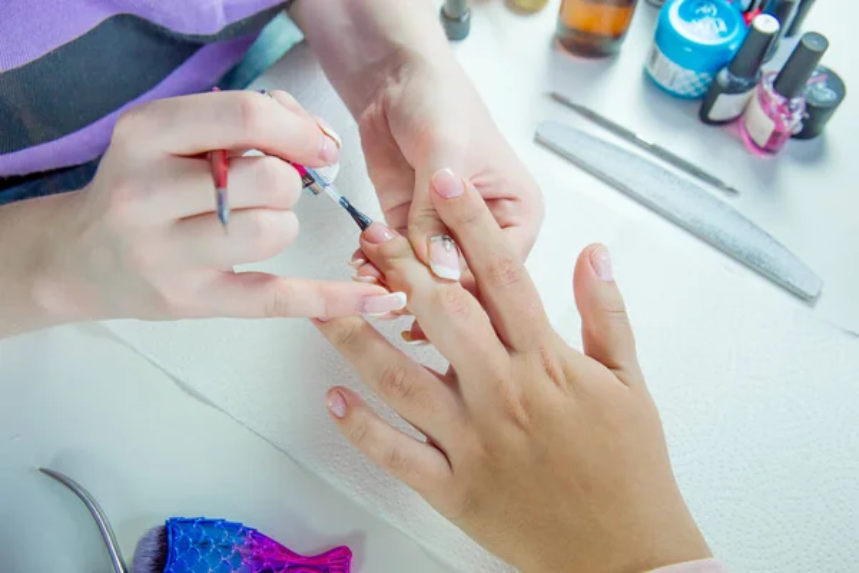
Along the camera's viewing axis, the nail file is 55.7 cm out.
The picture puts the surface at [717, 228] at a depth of 55.0 cm.
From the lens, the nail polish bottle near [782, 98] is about 55.5 cm away.
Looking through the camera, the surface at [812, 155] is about 58.3 cm away.
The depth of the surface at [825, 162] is 58.1 cm.
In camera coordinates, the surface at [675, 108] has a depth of 59.7 cm.
